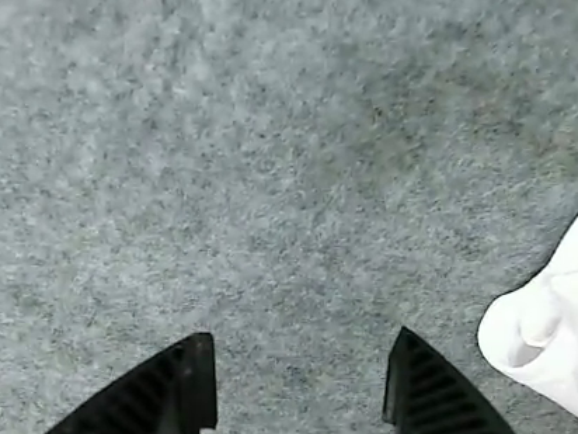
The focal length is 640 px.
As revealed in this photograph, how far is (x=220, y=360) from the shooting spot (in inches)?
7.87

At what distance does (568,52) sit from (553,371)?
88 millimetres

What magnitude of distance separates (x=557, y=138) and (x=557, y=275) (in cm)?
3.8

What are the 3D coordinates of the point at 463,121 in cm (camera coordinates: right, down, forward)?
(4.2, -2.3, 15.8)

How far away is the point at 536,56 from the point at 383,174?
0.043 meters

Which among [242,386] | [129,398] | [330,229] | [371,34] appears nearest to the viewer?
[129,398]

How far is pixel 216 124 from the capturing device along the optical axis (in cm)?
15.5

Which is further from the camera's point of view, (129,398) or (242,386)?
(242,386)

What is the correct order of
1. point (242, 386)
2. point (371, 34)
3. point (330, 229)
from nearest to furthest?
point (371, 34) → point (330, 229) → point (242, 386)

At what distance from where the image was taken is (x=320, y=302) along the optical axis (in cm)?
18.8

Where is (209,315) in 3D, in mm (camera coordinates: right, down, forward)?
(-24, 30, 189)

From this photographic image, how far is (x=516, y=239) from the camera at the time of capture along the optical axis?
179 mm

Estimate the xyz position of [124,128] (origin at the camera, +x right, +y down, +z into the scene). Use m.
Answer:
(-0.040, -0.022, 0.155)

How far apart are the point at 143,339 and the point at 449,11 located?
12.5 centimetres

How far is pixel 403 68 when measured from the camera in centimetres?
15.0

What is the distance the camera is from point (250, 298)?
186 mm

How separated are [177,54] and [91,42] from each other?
0.063 feet

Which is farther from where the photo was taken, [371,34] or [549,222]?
[549,222]

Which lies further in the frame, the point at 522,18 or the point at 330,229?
the point at 330,229

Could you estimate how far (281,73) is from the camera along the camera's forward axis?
14.9 cm

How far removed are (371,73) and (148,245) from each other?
75mm

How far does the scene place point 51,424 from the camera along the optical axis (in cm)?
21.5

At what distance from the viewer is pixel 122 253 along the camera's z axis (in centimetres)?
17.6
